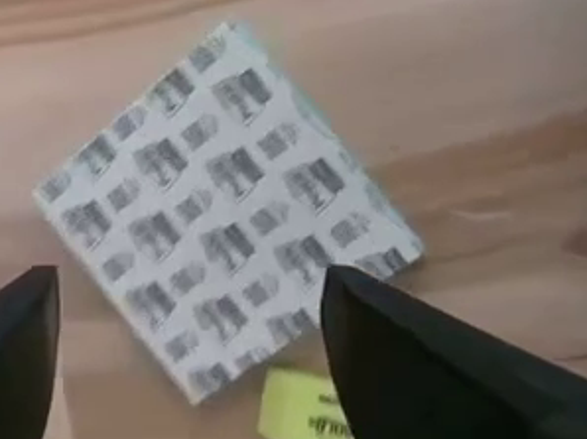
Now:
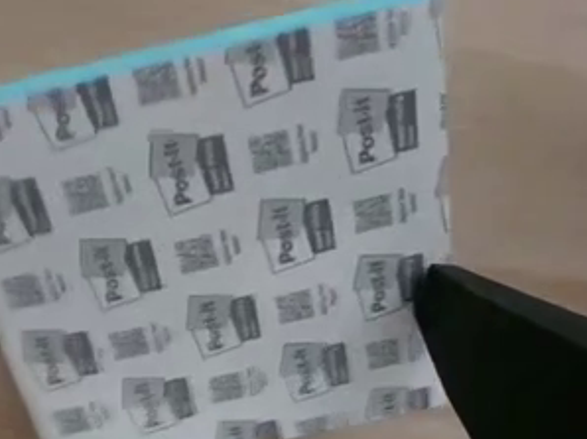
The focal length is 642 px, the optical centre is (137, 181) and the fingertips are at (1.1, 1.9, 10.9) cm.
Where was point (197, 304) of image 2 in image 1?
[206, 239]
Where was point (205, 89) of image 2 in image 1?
[146, 119]
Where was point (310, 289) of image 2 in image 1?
[266, 206]
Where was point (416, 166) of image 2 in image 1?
[279, 106]
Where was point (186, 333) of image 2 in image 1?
[210, 263]
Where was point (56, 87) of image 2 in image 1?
[82, 150]
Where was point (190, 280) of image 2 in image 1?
[193, 227]
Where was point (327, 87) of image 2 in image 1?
[203, 89]
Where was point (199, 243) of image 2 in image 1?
[188, 202]
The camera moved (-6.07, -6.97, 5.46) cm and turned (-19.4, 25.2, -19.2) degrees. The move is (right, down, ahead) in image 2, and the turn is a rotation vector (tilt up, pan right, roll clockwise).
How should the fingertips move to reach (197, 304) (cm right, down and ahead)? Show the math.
Match in image 1: (206, 239)
Lens distortion: small
Without the rotation = (206, 239) rotated by (19.4, -25.2, 19.2) degrees = (-70, -14)
Parallax in y = -14 - 304 = -318 px
Pixels from centre = -14 - 181 = -195 px
Depth = (focal length * move down - pixels from centre * move ahead) / parallax = (642 * (-6.97) - (-195) * 5.46) / (-318) = (-4474.74 - (-1064.7)) / (-318) = -3410.04 / (-318) = 10.7 cm
Right of the camera = (x - centre x) * depth / focal length = (197 - 137) * 10.7 / 642 = 1.0 cm
Down from the camera = (y - centre y) * depth / focal length = (304 - 181) * 10.7 / 642 = 2.0 cm
Offset = (right, down, depth) - fingertips = (1.0, 2.0, 10.7) - (1.1, 1.9, 10.9) = (-0.1, 0.1, -0.2) cm
Between the fingers? yes
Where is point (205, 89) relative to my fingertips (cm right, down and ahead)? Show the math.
Match in image 1: (146, 119)
Lens distortion: small
Without the rotation = (146, 119) rotated by (19.4, -25.2, 19.2) degrees = (-98, -180)
Parallax in x = -98 - 205 = -303 px
Pixels from centre = -98 - 137 = -235 px
Depth = (focal length * move right - pixels from centre * move ahead) / parallax = (642 * (-6.07) - (-235) * 5.46) / (-303) = (-3896.94 - (-1283.1)) / (-303) = -2613.84 / (-303) = 8.6 cm
Right of the camera = (x - centre x) * depth / focal length = (205 - 137) * 8.6 / 642 = 0.9 cm
Down from the camera = (y - centre y) * depth / focal length = (89 - 181) * 8.6 / 642 = -1.2 cm
Offset = (right, down, depth) - fingertips = (0.9, -1.2, 8.6) - (1.1, 1.9, 10.9) = (-0.2, -3.1, -2.3) cm
Between the fingers? no
